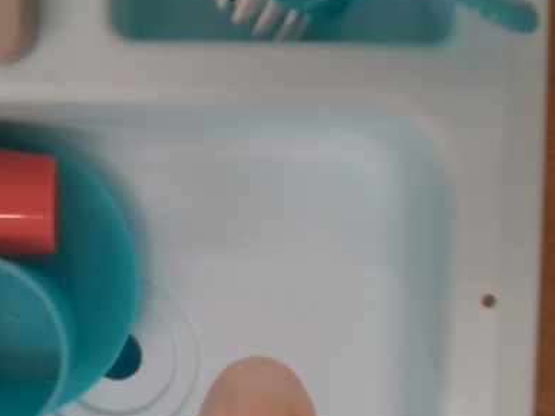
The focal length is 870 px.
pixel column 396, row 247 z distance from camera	29.7 centimetres
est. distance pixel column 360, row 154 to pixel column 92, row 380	11.7 centimetres
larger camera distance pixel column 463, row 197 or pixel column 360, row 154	pixel column 360, row 154
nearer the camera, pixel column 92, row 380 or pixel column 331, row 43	pixel column 331, row 43
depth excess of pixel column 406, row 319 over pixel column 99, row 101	5.2 centimetres
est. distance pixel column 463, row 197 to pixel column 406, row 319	6.6 centimetres
